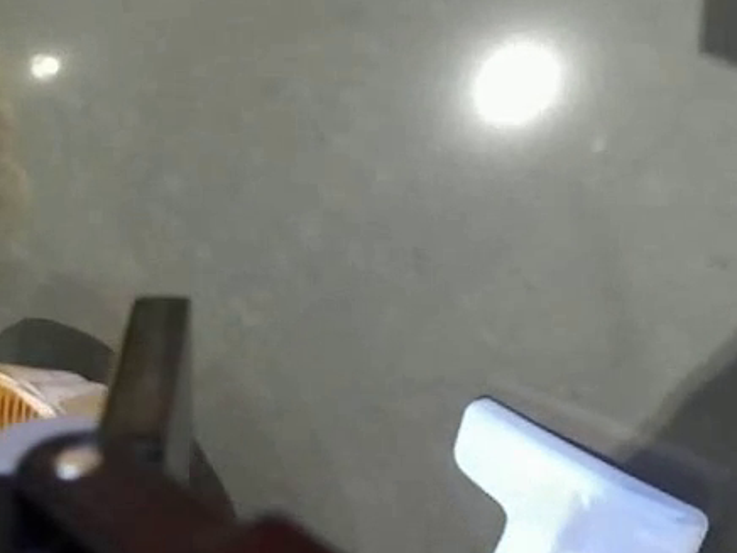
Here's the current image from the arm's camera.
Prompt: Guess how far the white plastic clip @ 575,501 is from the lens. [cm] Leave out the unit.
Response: 43.2

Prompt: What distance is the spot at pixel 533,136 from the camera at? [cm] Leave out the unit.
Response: 39.9

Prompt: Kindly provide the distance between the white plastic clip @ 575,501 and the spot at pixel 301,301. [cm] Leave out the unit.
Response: 13.0

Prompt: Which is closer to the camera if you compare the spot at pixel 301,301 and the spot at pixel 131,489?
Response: spot at pixel 131,489

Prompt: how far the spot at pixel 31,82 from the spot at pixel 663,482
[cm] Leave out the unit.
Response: 29.9

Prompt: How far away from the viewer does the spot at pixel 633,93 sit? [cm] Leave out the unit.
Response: 37.4

